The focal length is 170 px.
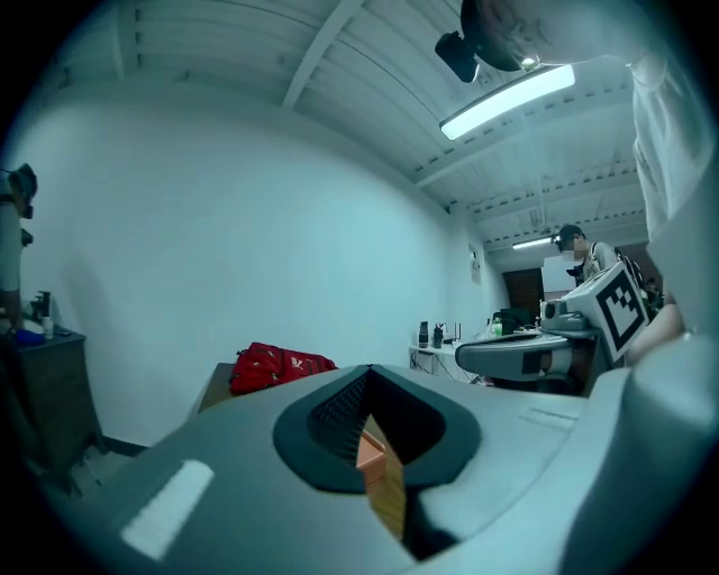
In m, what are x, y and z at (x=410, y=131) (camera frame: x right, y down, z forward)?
(0.500, -1.588, 1.348)

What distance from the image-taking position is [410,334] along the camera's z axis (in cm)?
157.8

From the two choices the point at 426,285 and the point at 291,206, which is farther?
the point at 426,285

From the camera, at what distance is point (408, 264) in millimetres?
1651

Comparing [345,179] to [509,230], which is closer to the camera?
[345,179]

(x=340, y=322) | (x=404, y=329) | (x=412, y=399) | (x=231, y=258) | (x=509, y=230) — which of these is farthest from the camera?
(x=509, y=230)

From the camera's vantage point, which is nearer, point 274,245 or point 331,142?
point 274,245

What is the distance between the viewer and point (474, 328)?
2198 millimetres

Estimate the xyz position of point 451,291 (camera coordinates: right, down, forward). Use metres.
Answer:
(1.254, 0.072, 2.226)

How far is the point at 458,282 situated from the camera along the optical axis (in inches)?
86.19

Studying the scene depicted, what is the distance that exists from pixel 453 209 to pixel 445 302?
158.0 cm

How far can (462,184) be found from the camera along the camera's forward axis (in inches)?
78.96

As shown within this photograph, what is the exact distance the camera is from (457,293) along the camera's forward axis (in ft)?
7.114

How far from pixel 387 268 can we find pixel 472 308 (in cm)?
157.8

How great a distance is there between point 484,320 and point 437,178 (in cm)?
238.7

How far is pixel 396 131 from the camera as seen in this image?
53.63 inches

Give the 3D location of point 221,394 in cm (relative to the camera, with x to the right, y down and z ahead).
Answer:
(-50.2, 39.0, 44.3)

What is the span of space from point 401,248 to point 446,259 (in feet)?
3.197

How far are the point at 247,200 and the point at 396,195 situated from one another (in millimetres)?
1405

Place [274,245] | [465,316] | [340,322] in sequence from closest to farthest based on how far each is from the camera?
[274,245] < [340,322] < [465,316]

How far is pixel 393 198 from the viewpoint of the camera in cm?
163.0

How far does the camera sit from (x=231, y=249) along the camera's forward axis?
783mm

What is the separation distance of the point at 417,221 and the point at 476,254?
141.7 cm
